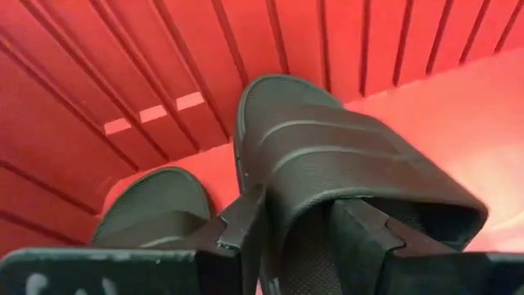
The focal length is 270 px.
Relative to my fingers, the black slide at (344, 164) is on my right.
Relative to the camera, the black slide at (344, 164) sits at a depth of 10 cm.
